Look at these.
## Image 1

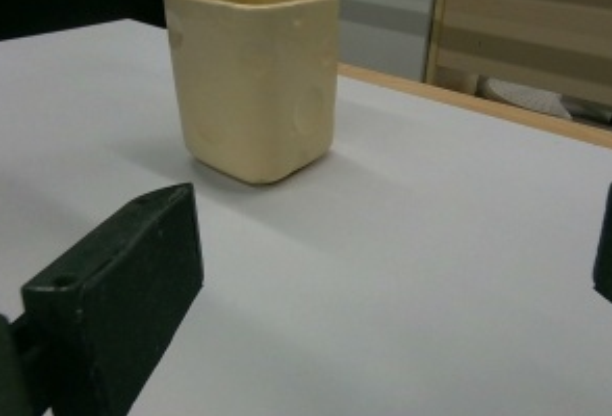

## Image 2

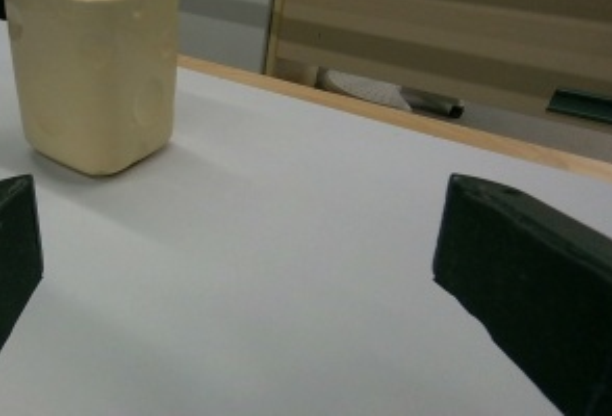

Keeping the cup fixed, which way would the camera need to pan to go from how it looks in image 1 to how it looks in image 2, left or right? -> right
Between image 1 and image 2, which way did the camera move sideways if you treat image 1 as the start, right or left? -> right
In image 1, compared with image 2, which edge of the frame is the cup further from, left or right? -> left
